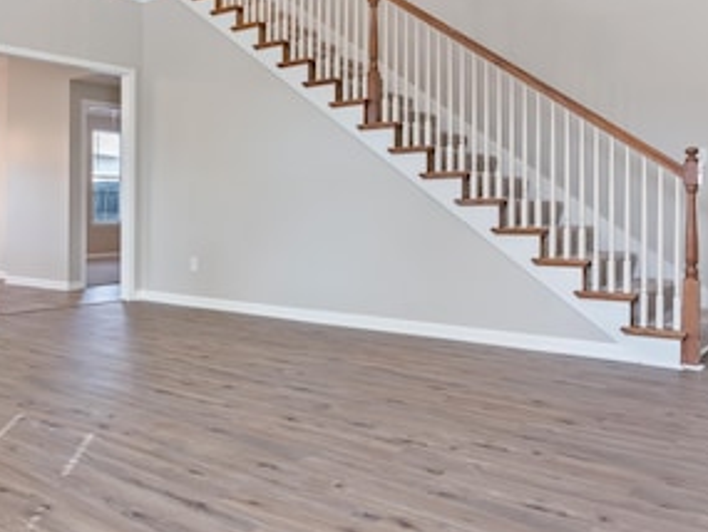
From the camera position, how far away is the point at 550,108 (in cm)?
555

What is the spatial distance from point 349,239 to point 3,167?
5.16 meters

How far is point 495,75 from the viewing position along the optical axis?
572cm

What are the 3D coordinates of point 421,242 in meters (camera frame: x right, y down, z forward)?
(0.43, -0.17, 5.47)

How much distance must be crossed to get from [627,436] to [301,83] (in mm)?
3634

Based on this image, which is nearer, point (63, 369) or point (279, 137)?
point (63, 369)

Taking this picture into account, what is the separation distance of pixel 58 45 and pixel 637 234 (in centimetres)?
471

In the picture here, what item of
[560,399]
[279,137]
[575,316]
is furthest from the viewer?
[279,137]

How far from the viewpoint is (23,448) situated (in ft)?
8.72

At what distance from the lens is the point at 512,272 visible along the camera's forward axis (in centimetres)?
516

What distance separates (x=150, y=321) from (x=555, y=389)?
9.98ft

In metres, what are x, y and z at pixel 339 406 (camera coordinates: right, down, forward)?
(-0.09, 0.64, 3.52)

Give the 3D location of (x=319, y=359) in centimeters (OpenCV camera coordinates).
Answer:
(-23, 55, 455)

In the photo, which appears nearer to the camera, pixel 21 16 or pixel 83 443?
pixel 83 443

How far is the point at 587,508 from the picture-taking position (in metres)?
2.49

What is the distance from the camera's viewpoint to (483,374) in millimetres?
4325

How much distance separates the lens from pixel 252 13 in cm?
633

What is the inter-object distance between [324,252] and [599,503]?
3.59 meters

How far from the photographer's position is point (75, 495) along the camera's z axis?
7.40ft

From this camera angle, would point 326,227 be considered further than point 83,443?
Yes

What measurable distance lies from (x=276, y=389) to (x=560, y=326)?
2.07 metres

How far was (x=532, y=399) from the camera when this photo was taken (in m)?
3.83

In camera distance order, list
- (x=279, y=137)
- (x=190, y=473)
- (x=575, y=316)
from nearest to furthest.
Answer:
(x=190, y=473)
(x=575, y=316)
(x=279, y=137)
